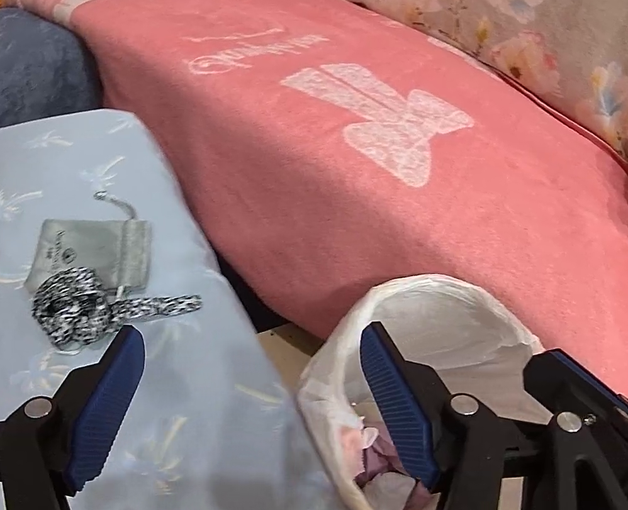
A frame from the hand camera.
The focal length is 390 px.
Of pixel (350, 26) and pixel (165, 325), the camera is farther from pixel (350, 26).
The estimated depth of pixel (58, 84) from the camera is 0.523 m.
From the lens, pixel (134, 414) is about 0.211 m away.
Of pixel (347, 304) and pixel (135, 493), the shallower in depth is pixel (135, 493).
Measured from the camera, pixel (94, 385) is 0.079 m away.
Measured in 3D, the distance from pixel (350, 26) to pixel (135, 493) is 0.817 m.
